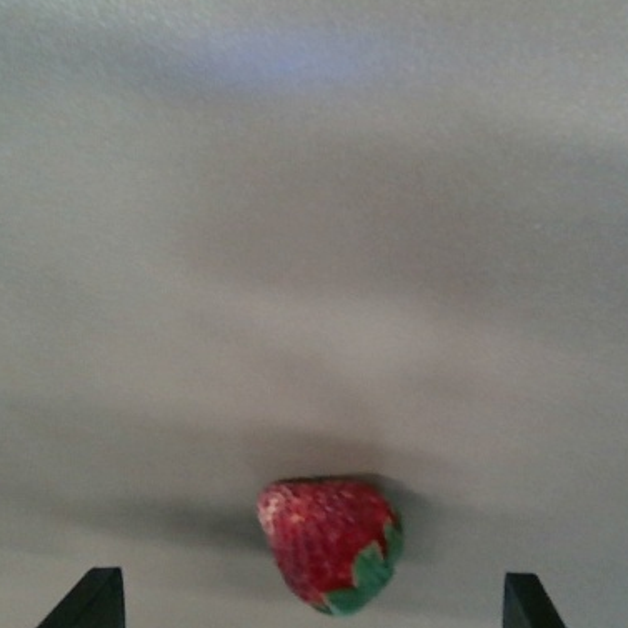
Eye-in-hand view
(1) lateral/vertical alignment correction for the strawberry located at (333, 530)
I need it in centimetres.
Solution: right by 0.4 cm; up by 2.0 cm
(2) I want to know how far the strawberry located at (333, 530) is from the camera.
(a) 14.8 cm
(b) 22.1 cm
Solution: a
